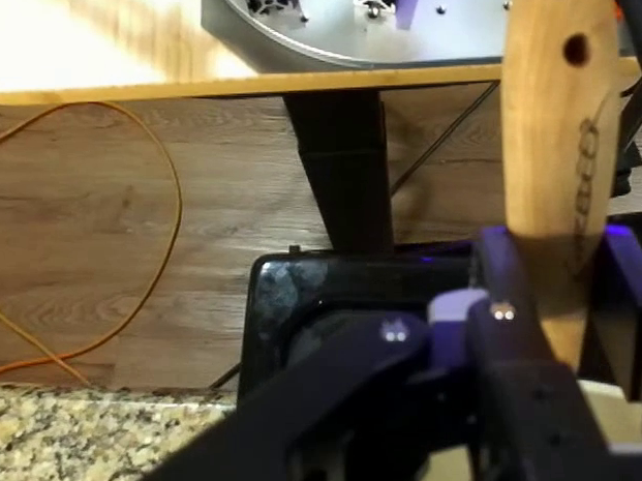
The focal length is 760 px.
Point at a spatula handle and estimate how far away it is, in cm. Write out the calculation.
Location: (559, 117)
Endpoints: (502, 139), (616, 148)
Span in the image = √((616 - 502)² + (148 - 139)²) = 114 px
Physical span ≈ 2.3 cm
Distance = focal length · physical span / span in the image = 760 · 2.3 / 114 = 15.3 cm
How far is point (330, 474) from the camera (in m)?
0.100
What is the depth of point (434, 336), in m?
0.132
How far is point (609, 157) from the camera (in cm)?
15.9
